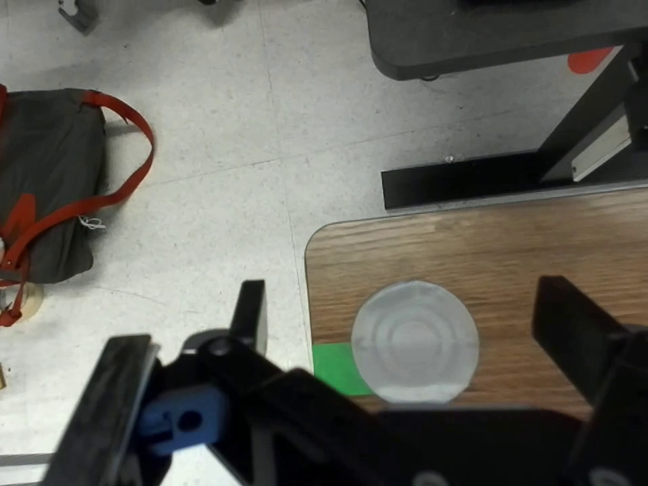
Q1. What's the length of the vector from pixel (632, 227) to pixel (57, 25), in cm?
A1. 126.2

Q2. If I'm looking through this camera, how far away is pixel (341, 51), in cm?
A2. 98.3

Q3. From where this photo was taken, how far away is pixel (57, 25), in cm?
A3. 111.8

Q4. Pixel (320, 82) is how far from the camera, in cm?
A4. 98.2

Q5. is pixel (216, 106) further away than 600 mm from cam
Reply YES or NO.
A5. YES.

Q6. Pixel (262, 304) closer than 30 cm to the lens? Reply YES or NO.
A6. YES.

